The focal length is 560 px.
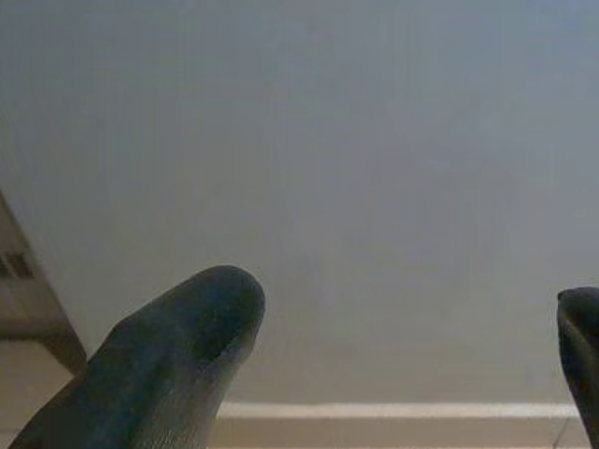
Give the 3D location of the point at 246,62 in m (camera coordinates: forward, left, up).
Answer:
(0.487, 0.044, 0.137)

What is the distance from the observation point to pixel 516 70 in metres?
0.464

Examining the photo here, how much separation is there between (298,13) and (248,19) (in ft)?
0.133

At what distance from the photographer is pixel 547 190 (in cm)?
53.5

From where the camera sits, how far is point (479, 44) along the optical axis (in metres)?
0.454

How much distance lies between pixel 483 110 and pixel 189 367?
46.7 centimetres

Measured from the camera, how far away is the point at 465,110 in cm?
49.2

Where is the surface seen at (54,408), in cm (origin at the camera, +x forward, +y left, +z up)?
(6.4, 2.7, -2.1)

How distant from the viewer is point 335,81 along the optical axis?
48.8 centimetres

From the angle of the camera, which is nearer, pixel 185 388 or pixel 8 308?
pixel 185 388

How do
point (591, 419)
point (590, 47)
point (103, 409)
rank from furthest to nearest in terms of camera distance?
1. point (590, 47)
2. point (591, 419)
3. point (103, 409)

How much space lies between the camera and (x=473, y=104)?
488 millimetres

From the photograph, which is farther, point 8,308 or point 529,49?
point 8,308

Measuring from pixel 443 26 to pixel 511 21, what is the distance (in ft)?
0.179

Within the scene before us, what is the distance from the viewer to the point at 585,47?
44.4 centimetres

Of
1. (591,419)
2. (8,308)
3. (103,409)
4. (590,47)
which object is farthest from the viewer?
(8,308)

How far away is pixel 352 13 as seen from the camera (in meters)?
0.451

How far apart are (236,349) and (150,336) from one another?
0.068 ft

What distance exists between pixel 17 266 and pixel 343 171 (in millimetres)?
576

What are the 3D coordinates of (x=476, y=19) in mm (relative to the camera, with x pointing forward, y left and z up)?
(442, -142, 164)

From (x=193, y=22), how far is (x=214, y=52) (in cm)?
2.8

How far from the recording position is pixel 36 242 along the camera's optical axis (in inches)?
25.96

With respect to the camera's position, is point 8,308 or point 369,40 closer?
point 369,40
